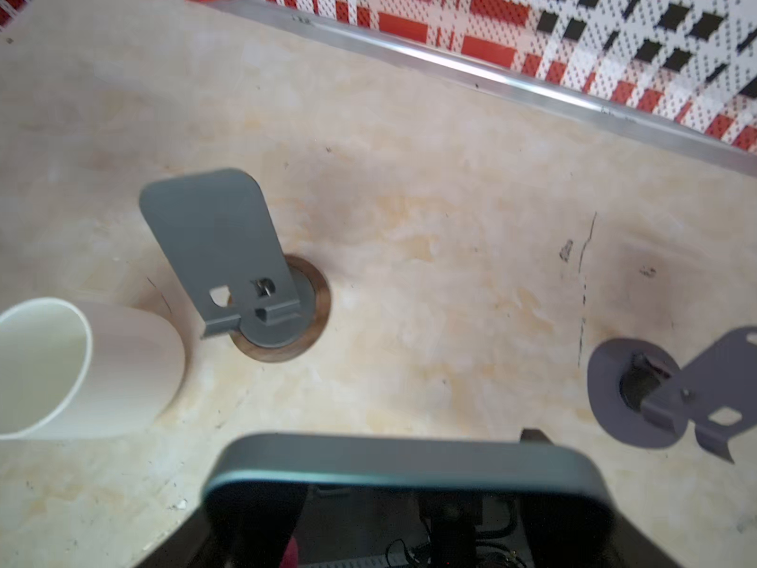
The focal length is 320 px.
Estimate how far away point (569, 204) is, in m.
0.32
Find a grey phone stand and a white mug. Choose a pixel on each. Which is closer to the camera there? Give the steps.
Grey phone stand: at (216, 246), depth ≈ 20.4 cm
White mug: at (40, 364), depth ≈ 22.8 cm
Depths: 20.4 < 22.8
Answer: grey phone stand
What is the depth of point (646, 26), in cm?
31.9
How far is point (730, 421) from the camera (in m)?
0.21
